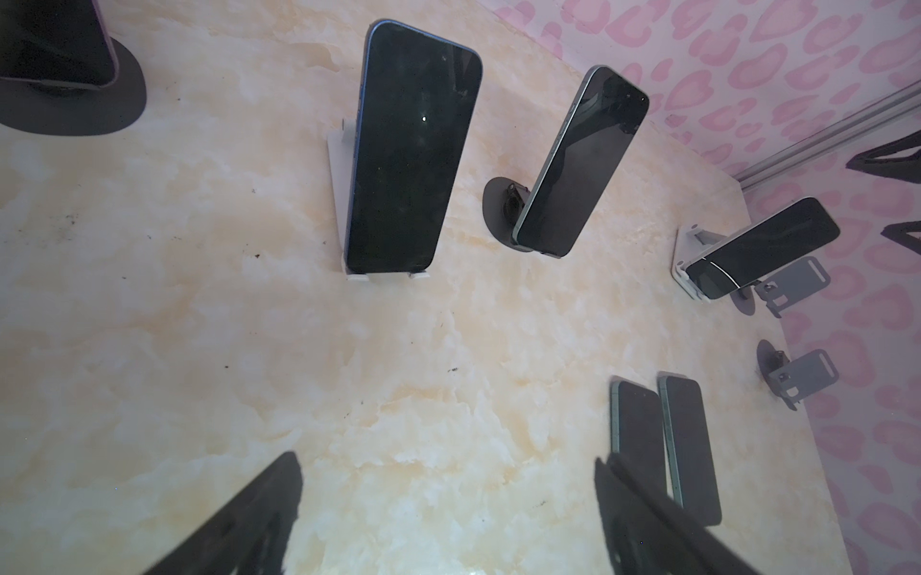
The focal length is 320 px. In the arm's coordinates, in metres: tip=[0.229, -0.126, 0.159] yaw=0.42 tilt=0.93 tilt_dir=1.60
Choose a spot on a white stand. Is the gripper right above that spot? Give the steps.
White stand: at (340, 138)
Spot straight below the gripper: (341, 444)
Offset right in the image ≈ -0.028 m
Offset up in the image ≈ 0.226 m
Image right, in the arm's axes = (cos(yaw), sin(yaw)) = (cos(0.42), sin(0.42)) = (0.913, 0.408)
Image up, in the arm's axes = (-sin(yaw), cos(yaw)) = (-0.408, 0.913)
Move = offset right × image right + offset up × image up = -0.028 × (0.913, 0.408) + 0.226 × (-0.408, 0.913) = (-0.118, 0.195) m
Goal = tip + move = (0.229, -0.126) + (-0.118, 0.195) = (0.111, 0.069) m
Length of the move = √((-0.118)² + 0.195²) = 0.228 m
Lined up (within 0.02 m)? 0.228 ≥ 0.02, so no
